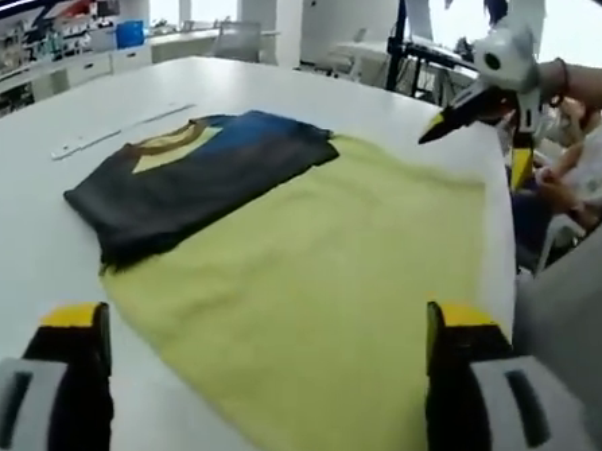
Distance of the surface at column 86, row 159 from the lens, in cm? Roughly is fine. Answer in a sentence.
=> The distance between the camera and the surface at column 86, row 159 comes out to 31 cm.
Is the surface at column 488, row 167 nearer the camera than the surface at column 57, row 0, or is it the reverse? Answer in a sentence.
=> For the surface at column 488, row 167 versus the surface at column 57, row 0, closer to the camera is the surface at column 488, row 167.
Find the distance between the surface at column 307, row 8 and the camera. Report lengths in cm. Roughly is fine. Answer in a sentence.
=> From the look of it, the surface at column 307, row 8 is 414 cm from the camera.
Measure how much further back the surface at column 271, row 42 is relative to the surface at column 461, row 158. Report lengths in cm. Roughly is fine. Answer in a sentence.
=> The difference in camera distance, the surface at column 271, row 42 minus the surface at column 461, row 158, is 300 cm.
